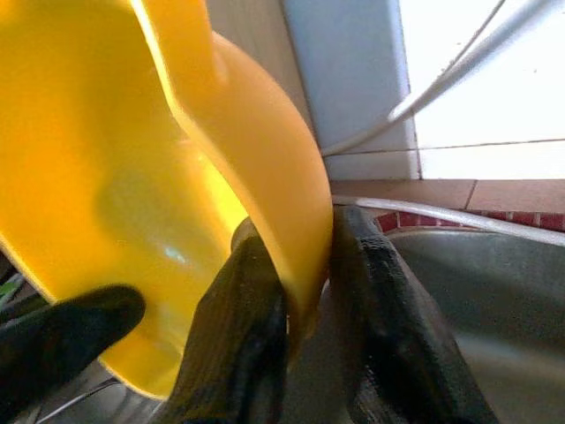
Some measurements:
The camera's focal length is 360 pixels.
Query: What's farther from the viewpoint: the spot at pixel (x=286, y=304) or the yellow bowl at (x=131, y=177)?
Result: The yellow bowl at (x=131, y=177)
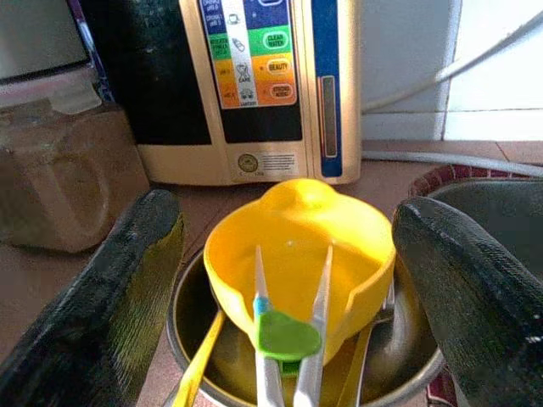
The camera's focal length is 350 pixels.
Query: What's farther from the viewpoint: the spot at pixel (x=267, y=317) or the yellow spoon at (x=199, y=366)?
Result: The yellow spoon at (x=199, y=366)
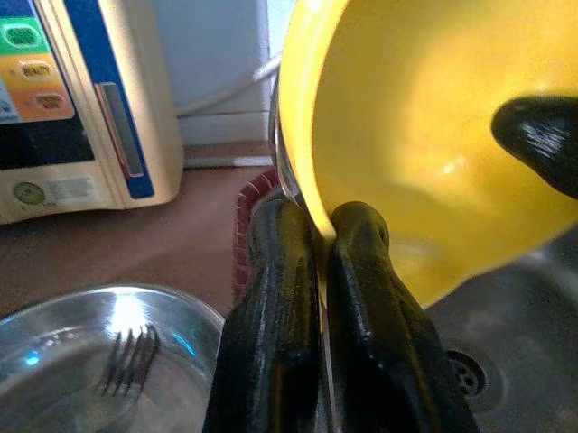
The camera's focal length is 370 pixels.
Query: What's farther from the viewpoint: the fork at (x=125, y=361) or the spot at pixel (x=163, y=124)?
Result: The spot at pixel (x=163, y=124)
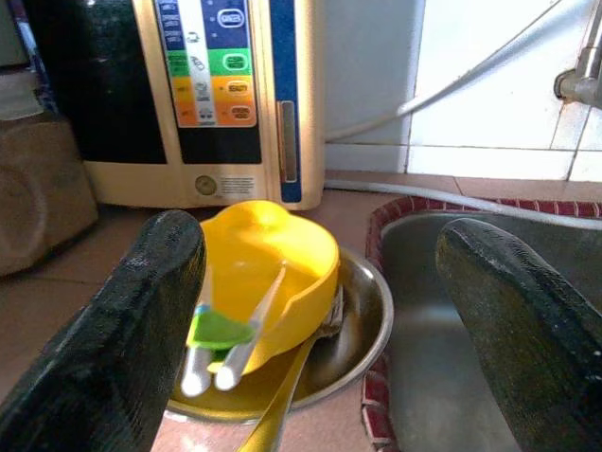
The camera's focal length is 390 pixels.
Query: What's farther from the viewpoint: the spot at pixel (x=515, y=161) or the steel dish at (x=362, y=325)?
Result: The spot at pixel (x=515, y=161)
